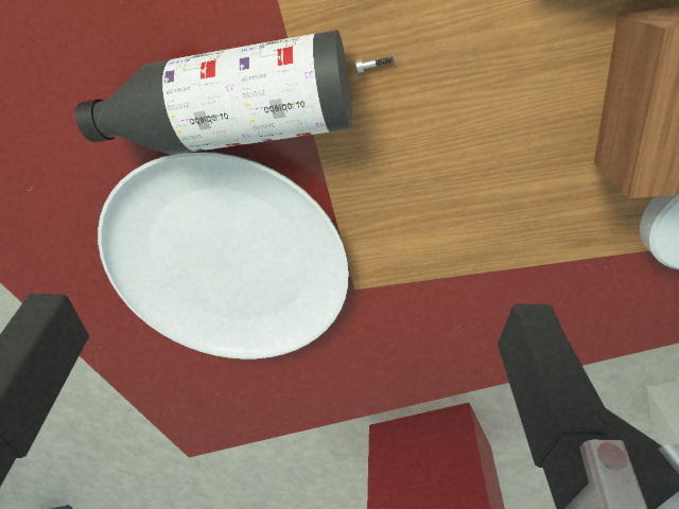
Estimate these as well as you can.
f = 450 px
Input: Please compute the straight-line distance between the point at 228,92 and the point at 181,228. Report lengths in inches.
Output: 7 inches
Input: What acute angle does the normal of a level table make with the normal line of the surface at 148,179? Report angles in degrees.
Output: 23 deg
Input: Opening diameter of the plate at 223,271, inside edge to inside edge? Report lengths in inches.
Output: 9 inches
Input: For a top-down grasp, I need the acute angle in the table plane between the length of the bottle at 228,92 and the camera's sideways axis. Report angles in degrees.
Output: 10 deg
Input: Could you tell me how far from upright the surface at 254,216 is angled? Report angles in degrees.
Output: 90 deg
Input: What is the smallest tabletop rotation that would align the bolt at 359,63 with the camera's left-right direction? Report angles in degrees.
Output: 13 deg
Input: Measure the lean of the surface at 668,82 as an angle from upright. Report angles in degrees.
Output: 90 deg
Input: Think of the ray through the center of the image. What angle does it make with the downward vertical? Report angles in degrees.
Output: 34 deg
